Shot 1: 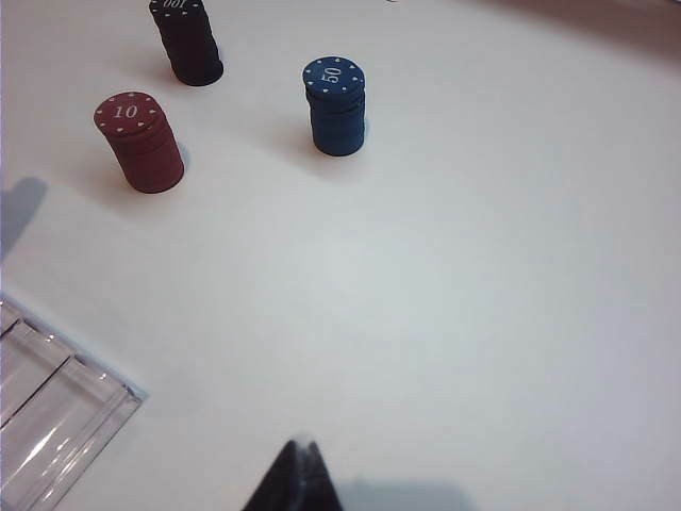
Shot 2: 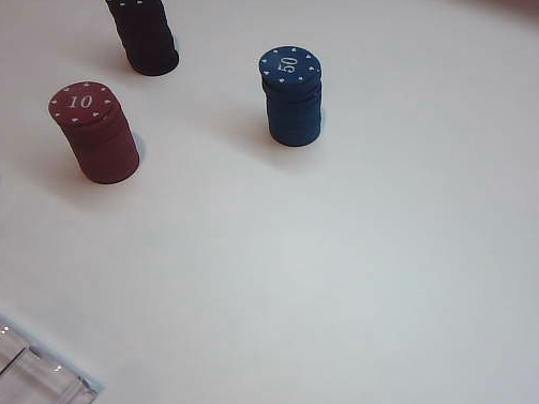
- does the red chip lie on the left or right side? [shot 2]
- Left.
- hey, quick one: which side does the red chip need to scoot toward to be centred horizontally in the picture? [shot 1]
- Right.
